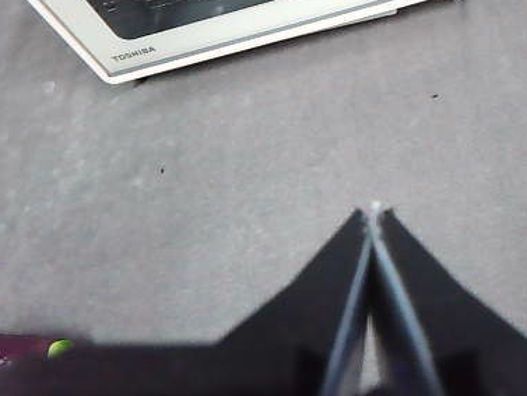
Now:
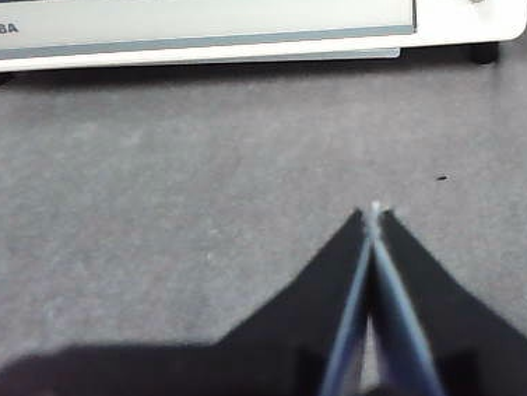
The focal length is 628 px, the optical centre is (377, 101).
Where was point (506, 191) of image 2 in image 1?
[473, 98]
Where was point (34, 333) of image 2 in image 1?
[241, 224]
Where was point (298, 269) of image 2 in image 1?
[364, 167]
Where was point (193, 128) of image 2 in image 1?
[279, 87]
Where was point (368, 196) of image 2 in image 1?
[394, 116]
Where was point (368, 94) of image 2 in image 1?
[381, 40]
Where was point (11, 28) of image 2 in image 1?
[151, 49]
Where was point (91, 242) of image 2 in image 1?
[249, 172]
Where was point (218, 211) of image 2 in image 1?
[312, 141]
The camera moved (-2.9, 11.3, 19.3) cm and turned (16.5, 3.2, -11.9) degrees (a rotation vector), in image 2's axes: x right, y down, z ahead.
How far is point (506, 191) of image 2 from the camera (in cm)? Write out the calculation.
Match in image 1: (473, 98)
Lens distortion: small
Without the rotation = (473, 98) rotated by (-16.5, -3.2, 11.9) degrees = (420, 299)
Disparity in y = 299 − 191 = 108 px
Pixels from centre = 299 − 101 = 198 px
Depth = (focal length × move down − pixels from centre × move ahead) / disparity = (628 × 11.3 − 198 × 19.3) / 108 = (7096.4 − 3821.4) / 108 = 3275 / 108 = 30.3 cm
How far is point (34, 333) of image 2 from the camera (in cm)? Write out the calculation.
Match in image 1: (241, 224)
Lens distortion: small
Without the rotation = (241, 224) rotated by (-16.5, -3.2, 11.9) degrees = (143, 391)
Disparity in x = 143 − 34 = 109 px
Pixels from centre = 143 − 377 = -234 px
Depth = (focal length × move right − pixels from centre × move ahead) / disparity = (628 × (-2.9) − (-234) × 19.3) / 109 = (-1821.2 − (-4516.2)) / 109 = 2695 / 109 = 24.7 cm
